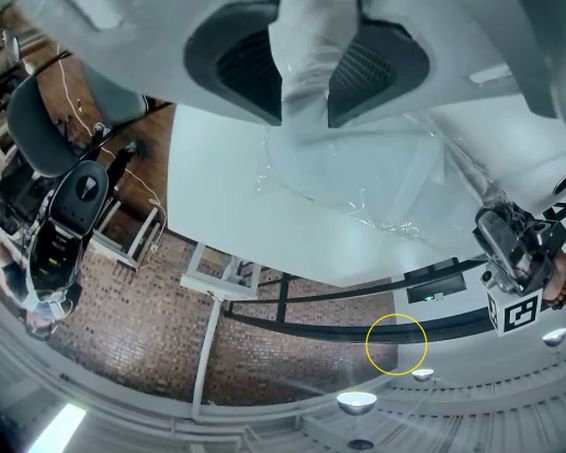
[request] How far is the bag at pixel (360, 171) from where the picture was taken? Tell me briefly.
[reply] 16.1 centimeters.
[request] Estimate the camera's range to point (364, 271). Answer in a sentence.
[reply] It's 42.3 centimeters away.
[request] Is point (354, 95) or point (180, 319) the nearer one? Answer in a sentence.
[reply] Point (354, 95) is closest.
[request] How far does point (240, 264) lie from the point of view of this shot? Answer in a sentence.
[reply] I'd estimate 252.3 centimeters.
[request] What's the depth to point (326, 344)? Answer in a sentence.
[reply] That's 281.9 centimeters.
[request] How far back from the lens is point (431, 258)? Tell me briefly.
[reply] Maybe 31.6 centimeters.
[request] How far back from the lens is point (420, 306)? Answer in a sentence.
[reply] The camera is 353.7 centimeters from point (420, 306).
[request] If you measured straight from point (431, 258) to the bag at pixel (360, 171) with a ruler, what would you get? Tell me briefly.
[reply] Around 35.3 centimeters.
